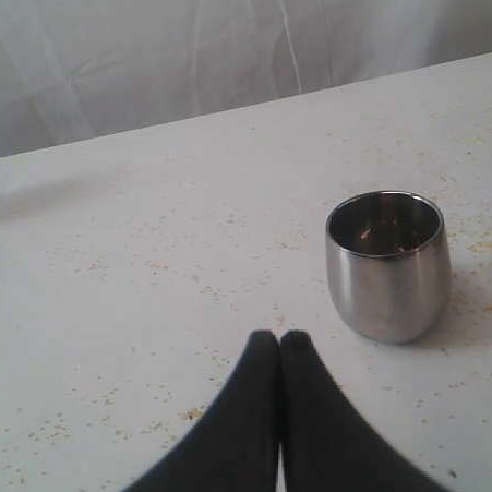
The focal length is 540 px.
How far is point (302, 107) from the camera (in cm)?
67.4
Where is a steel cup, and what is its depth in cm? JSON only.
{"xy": [387, 265], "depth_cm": 28.2}
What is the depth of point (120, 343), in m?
0.366
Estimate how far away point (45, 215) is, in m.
0.553
